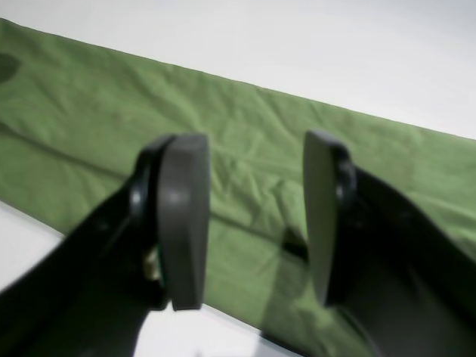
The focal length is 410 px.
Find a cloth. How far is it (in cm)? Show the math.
Location: (43, 118)
Edge pixels: (258, 328), (312, 101)
Span in the image = sqrt((312 - 258)^2 + (328 - 101)^2) = 233 px
Physical span: about 18.7 cm
Distance from the camera = focal length * physical span / span in the image = 410 * 18.7 / 233 = 32.9 cm
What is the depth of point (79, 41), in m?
0.39
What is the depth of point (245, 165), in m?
0.33
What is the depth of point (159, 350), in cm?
28.2
